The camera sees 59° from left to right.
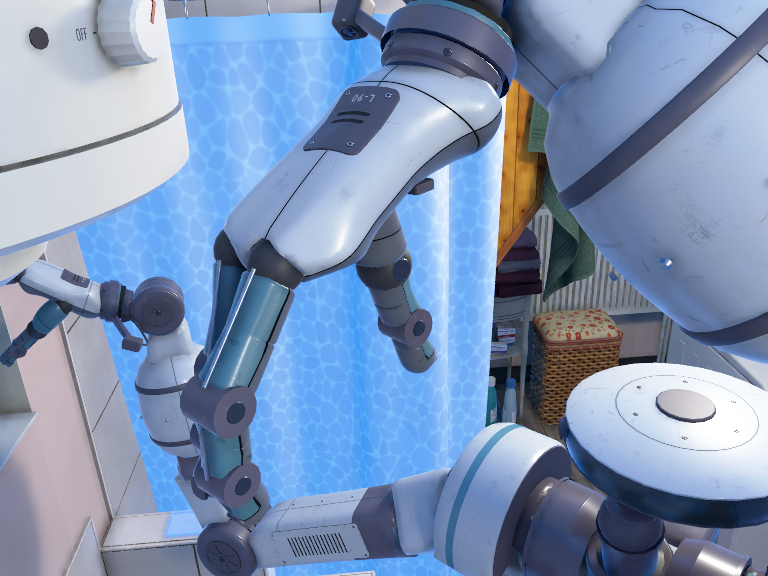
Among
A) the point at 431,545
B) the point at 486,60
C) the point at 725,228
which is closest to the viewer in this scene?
the point at 725,228

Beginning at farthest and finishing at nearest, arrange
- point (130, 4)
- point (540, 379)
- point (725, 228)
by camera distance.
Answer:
1. point (540, 379)
2. point (130, 4)
3. point (725, 228)

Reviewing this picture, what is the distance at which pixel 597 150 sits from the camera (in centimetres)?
29.4

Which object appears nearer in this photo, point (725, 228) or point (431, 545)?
point (725, 228)

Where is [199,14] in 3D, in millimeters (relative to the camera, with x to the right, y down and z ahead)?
(-546, -809, 1995)

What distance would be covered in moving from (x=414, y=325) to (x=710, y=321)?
0.496ft

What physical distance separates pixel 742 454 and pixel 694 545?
221 millimetres

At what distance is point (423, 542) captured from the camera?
97.4cm

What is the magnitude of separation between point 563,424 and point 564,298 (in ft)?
9.14

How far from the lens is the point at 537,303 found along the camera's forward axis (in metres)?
3.43

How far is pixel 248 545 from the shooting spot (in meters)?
1.13

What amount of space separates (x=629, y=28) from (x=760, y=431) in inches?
21.30

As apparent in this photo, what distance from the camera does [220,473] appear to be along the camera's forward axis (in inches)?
10.82

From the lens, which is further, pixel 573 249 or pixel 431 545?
pixel 573 249

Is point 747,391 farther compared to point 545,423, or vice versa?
point 545,423

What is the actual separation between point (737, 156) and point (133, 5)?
11.41 inches

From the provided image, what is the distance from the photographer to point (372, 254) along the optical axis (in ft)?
1.14

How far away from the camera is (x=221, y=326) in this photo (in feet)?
0.98

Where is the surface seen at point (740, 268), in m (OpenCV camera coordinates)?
(0.147, -0.008, 0.279)

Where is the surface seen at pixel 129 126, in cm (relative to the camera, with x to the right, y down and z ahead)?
(-14.1, -8.9, 37.4)

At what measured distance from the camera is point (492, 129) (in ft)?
1.01

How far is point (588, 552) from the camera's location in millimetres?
845

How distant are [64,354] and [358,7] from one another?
1242mm
